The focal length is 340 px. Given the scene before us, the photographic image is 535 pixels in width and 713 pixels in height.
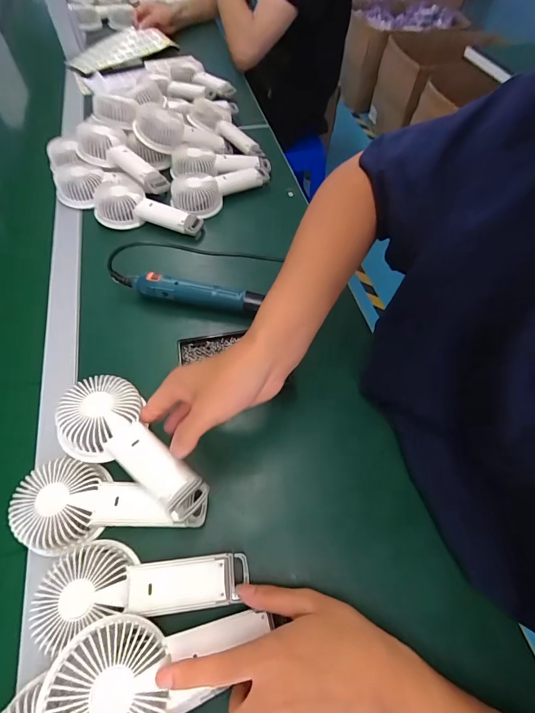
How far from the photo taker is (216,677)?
237 mm

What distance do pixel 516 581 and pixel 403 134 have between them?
0.41m

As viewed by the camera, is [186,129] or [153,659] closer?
[153,659]

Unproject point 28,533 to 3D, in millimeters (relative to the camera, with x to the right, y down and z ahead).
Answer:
(-217, 161, 312)

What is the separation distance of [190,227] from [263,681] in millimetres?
556

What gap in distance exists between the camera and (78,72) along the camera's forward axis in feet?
2.70

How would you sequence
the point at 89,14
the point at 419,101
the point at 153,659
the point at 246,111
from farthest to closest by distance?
the point at 419,101 > the point at 89,14 > the point at 246,111 > the point at 153,659

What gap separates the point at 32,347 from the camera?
2.804 ft

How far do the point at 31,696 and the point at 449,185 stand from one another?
48.6 cm

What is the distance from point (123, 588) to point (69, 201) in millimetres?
584

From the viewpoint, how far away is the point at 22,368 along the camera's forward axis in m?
0.83

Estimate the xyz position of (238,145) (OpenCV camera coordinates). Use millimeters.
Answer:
(-57, -417, 679)

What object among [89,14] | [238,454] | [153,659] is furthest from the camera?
[89,14]

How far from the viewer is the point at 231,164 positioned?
2.085 feet

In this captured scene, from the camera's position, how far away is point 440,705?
24.4cm

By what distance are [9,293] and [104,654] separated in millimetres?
842

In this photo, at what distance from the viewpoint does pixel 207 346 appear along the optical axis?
0.45m

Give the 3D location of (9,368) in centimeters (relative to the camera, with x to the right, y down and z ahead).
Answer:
(-60.7, 2.9, 81.1)

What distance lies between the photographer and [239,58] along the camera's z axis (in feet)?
2.87

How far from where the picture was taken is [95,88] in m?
0.80

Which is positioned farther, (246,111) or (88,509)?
(246,111)

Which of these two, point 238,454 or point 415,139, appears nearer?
point 415,139

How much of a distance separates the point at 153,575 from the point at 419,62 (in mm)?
2244
